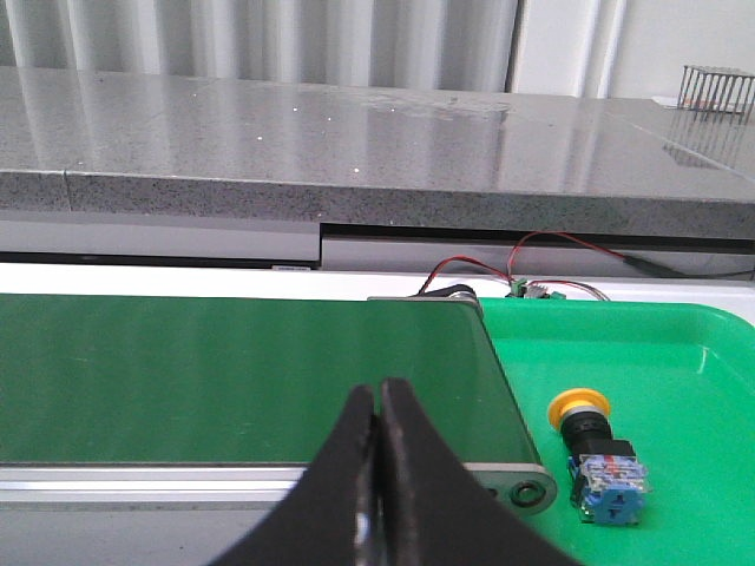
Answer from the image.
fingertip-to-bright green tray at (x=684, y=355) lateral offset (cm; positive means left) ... -24.4
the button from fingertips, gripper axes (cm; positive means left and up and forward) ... (-11.9, -13.9, 17.2)
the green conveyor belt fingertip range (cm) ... 21.7
